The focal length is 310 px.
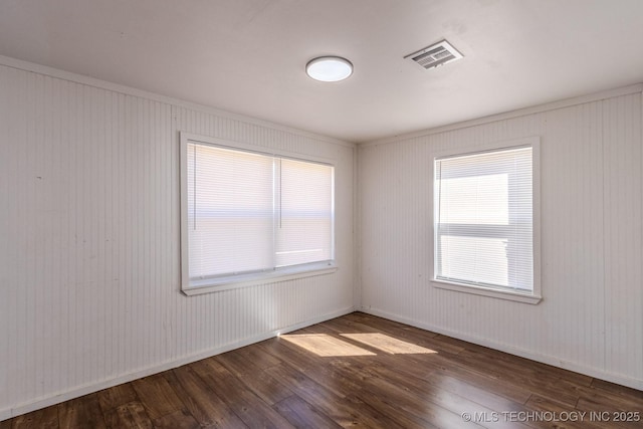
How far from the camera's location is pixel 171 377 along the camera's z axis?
9.23ft

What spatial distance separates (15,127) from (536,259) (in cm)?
459

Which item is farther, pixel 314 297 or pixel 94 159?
pixel 314 297

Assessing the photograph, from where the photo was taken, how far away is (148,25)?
1.84 meters

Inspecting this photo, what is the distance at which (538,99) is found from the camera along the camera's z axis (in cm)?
300

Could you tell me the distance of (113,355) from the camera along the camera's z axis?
265cm

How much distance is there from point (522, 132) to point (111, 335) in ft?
14.2

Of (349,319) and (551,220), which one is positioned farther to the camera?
(349,319)

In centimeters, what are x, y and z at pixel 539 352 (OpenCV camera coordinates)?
(218, 138, 315)

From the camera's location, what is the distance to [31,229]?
2322 millimetres

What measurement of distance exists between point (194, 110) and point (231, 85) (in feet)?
2.22

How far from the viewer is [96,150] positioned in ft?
8.54

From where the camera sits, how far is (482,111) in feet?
10.8

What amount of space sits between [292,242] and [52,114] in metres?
2.62

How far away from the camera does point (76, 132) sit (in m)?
2.51

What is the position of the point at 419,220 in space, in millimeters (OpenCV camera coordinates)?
(1273, 78, 4086)

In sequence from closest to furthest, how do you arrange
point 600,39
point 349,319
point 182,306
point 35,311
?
point 600,39
point 35,311
point 182,306
point 349,319

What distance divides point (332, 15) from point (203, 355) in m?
3.17

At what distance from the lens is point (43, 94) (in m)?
2.37

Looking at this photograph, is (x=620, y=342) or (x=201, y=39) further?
(x=620, y=342)

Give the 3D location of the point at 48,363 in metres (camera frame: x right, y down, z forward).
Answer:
(-2.06, 1.12, 2.37)

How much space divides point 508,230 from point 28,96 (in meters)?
4.43

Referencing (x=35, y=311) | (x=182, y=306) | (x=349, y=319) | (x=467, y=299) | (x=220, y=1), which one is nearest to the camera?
(x=220, y=1)
